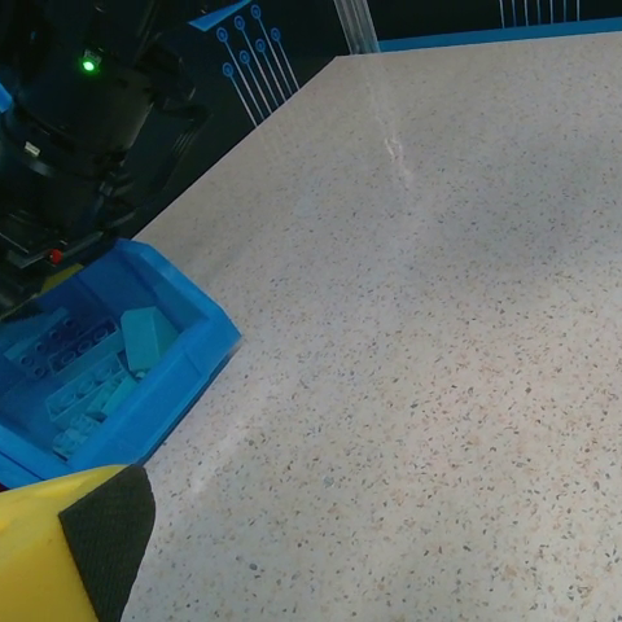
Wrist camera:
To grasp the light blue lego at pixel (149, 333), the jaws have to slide left.
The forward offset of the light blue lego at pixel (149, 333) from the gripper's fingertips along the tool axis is 280 mm.
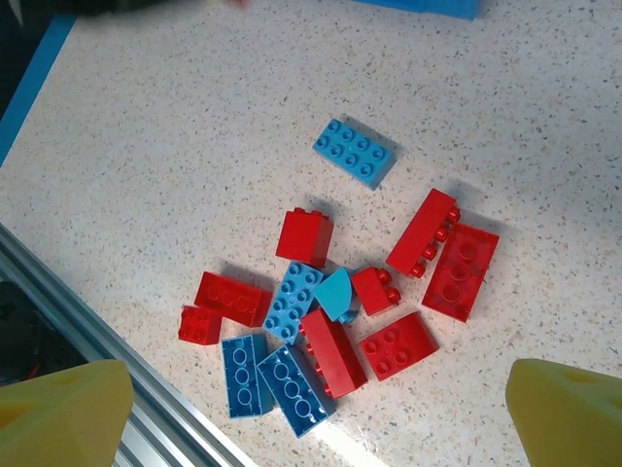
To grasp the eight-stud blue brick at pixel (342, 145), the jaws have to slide right.
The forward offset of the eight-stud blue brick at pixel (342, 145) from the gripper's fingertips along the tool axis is 252 mm.
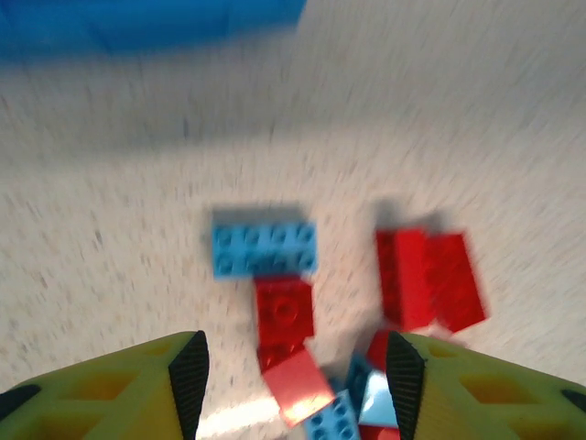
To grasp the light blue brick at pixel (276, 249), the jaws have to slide left.
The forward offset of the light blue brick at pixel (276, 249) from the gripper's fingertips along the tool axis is 118 mm.
